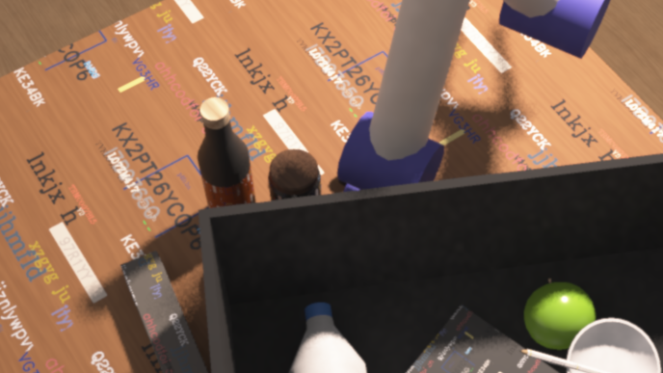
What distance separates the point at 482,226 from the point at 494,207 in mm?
41

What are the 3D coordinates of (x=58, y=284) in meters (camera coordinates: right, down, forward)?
(-0.335, 0.121, 1.229)

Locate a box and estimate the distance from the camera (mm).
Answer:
[167, 328], 1156 mm

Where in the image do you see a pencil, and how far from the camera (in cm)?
(571, 365), 109.1 cm

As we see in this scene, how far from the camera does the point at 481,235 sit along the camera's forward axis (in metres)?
1.15

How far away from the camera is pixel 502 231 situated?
1.15 meters

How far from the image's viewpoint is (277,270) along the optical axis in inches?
45.23

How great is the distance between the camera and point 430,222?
3.608 ft

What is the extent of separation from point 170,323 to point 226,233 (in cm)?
16.7

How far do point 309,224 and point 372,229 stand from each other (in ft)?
0.25

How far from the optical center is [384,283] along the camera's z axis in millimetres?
1222

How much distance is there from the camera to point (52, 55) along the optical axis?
1413mm

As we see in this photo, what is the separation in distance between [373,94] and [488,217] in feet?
1.09

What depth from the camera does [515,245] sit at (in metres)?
1.18

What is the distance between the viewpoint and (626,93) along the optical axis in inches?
54.09

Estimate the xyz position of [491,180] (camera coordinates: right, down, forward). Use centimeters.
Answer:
(17.0, -0.6, 104.5)
